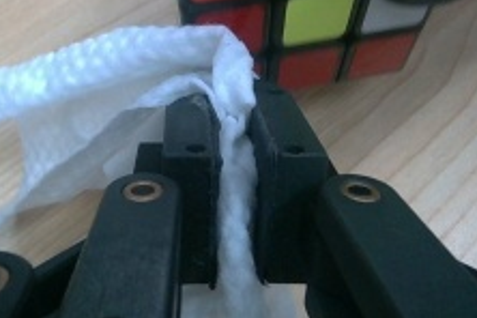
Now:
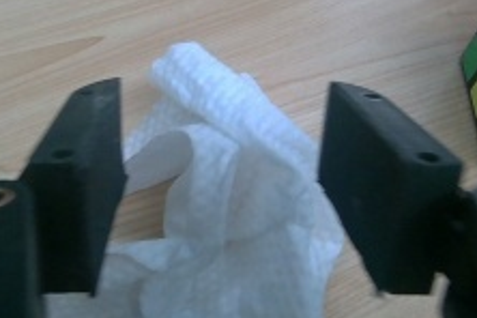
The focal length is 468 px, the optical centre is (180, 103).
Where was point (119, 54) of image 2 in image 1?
out of view
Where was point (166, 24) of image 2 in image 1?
out of view
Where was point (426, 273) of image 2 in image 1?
on the gripper
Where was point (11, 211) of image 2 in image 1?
on the gripper
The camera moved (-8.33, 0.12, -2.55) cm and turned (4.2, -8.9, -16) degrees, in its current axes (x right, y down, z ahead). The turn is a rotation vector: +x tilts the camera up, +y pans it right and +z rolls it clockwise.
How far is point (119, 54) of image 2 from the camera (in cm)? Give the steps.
Same point in image 1: out of view, so can't triangulate
Depth ≈ 20.8 cm
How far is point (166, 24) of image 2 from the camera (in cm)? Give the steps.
Same point in image 1: out of view, so can't triangulate
Depth ≈ 21.9 cm
